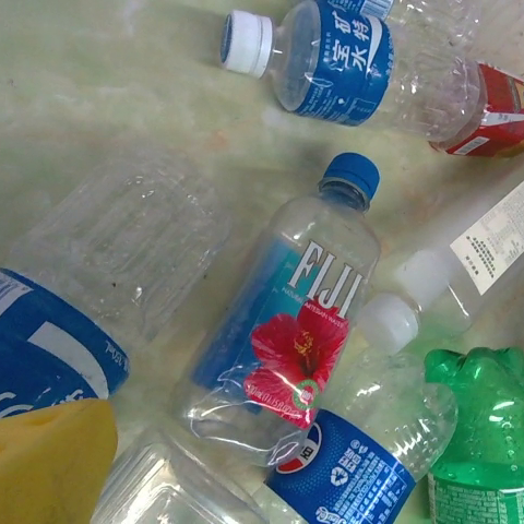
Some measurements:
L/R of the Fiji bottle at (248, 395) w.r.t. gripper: left
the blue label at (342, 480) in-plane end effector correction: right by 0.006 meters and down by 0.091 meters
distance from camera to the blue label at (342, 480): 0.174 meters
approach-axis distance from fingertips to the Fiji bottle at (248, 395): 0.054 meters
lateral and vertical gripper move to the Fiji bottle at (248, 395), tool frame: left by 0.032 meters and down by 0.058 meters
